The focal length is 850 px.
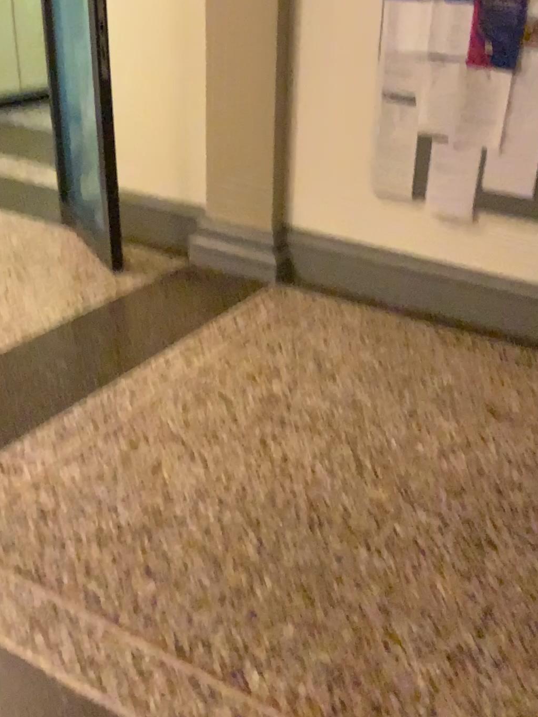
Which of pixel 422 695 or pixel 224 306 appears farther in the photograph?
pixel 224 306

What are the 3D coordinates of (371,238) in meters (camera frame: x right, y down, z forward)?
(0.45, -0.52, 3.67)

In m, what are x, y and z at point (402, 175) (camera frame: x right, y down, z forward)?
(0.56, -0.76, 3.49)

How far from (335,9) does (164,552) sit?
2281mm

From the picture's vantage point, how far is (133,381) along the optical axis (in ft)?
10.3

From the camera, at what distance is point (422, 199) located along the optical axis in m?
3.48

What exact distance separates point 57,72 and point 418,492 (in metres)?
2.98

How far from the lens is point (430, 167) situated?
340 centimetres

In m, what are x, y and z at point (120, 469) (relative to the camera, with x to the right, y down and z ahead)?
(-0.46, 0.34, 2.67)

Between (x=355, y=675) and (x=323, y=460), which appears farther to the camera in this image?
(x=323, y=460)

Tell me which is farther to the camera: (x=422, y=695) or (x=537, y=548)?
(x=537, y=548)

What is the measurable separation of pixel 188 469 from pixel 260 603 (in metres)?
0.63

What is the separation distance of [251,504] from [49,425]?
2.61 feet

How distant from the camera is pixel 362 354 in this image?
340 centimetres

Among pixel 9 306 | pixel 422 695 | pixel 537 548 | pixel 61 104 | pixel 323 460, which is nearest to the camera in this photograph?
pixel 422 695

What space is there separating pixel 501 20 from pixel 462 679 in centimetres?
228

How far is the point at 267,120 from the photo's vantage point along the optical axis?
12.0 feet

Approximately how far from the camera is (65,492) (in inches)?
101

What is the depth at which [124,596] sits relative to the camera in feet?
7.13

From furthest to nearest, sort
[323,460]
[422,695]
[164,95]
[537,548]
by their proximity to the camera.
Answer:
[164,95] → [323,460] → [537,548] → [422,695]

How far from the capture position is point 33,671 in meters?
1.95

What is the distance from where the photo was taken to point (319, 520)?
246cm

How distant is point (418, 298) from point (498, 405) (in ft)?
2.51
